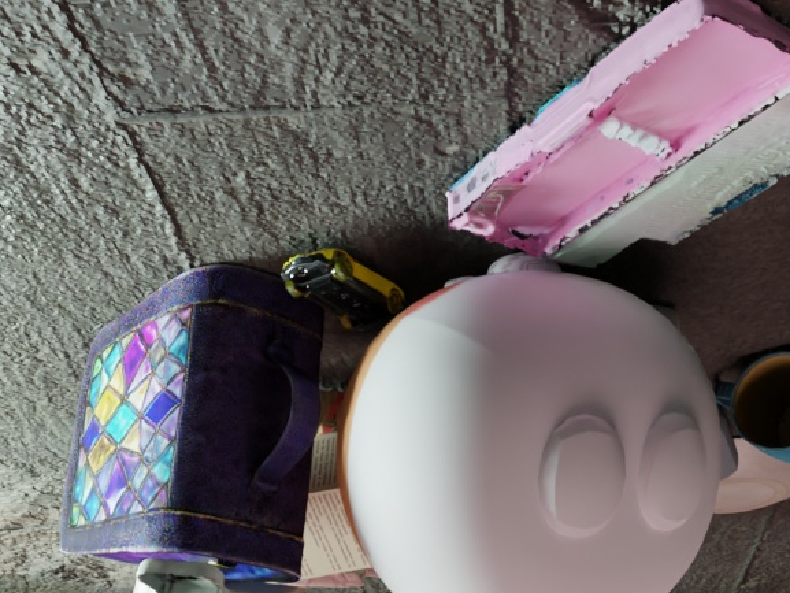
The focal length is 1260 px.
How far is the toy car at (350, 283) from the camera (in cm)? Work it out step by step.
Opposite edges: (290, 257), (391, 318)
Actual size ≈ 8.2 cm
Size in the image = √((391 - 290)² + (318 - 257)²) = 118 px
Depth = focal length · actual size / size in the image = 1260 · 8.2 / 118 = 87.6 cm
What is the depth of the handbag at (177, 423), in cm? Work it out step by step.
Opposite edges: (231, 264), (231, 580)
Actual size ≈ 22.9 cm
Size in the image = 580 - 264 = 316 px
Depth = focal length · actual size / size in the image = 1260 · 22.9 / 316 = 91.3 cm
